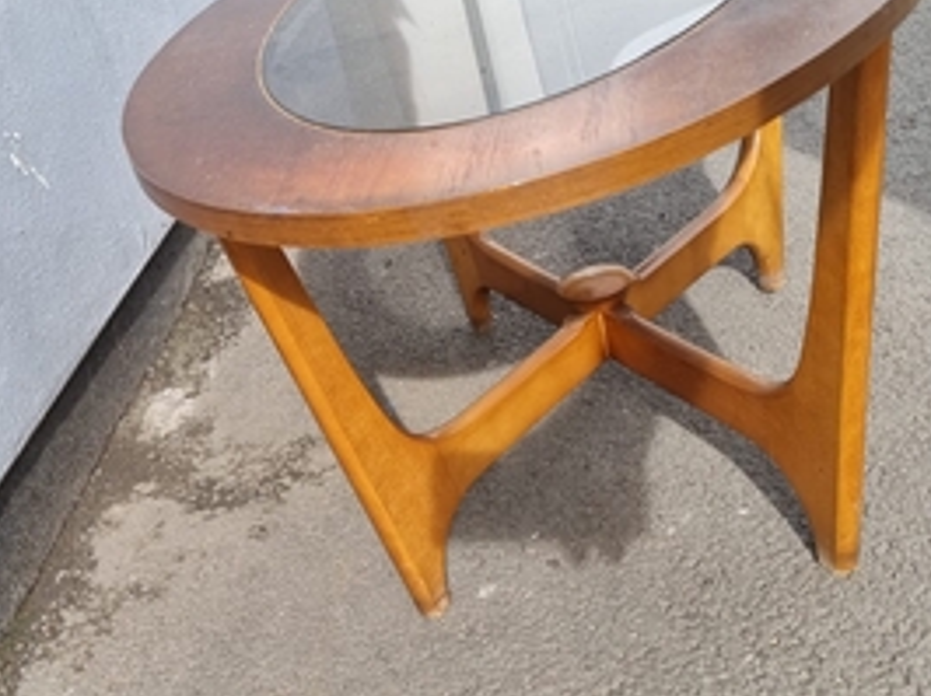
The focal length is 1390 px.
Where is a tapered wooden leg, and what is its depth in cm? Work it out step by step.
Location: (831, 334)
Endpoints: (817, 550), (873, 54)
Apparent span = sqrt((873 - 817)^2 + (550 - 54)^2) = 499 px
True span ≈ 45.0 cm
Distance = focal length * true span / apparent span = 1390 * 45.0 / 499 = 125.4 cm
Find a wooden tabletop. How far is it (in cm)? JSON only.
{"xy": [561, 134], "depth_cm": 96.0}
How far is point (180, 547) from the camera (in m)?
1.604
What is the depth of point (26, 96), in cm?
165.5
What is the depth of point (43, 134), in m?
1.685
